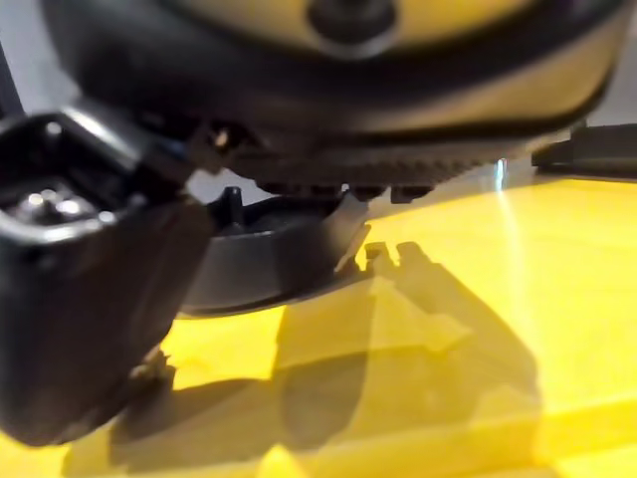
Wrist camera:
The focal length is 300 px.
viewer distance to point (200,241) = 6.6 centimetres
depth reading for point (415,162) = 6.4 centimetres
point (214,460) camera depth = 8.8 centimetres
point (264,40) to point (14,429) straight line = 9.4 centimetres
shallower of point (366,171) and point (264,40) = point (264,40)
